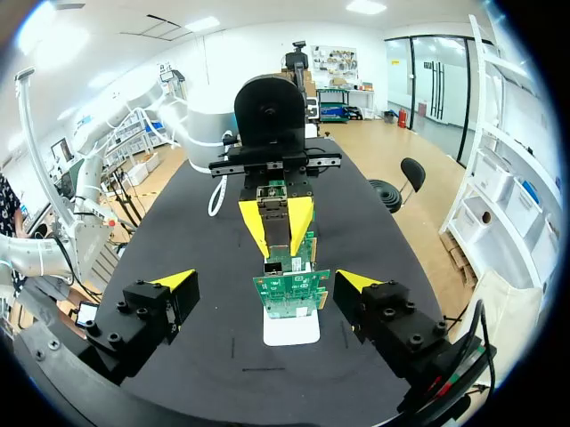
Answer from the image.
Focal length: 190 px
Prompt: Give me the depth of the spot at [136, 171].
Response: 8.3 ft

Prompt: Now find how far the spot at [224, 76] is from the spot at [136, 171].
Response: 8.0 ft

Prompt: depth from camera for the spot at [242, 241]
Response: 1.2 ft

Prompt: For the log: distance between the spot at [298, 161] and the spot at [397, 97]?
Response: 15.9 ft

Prompt: i need the depth for the spot at [298, 161]
Response: 0.6 ft

Prompt: Camera-to-spot at [224, 76] range?
Response: 9.8 ft

Prompt: Which is at less depth: the spot at [397, 97] or the spot at [230, 51]?
Response: The spot at [230, 51]

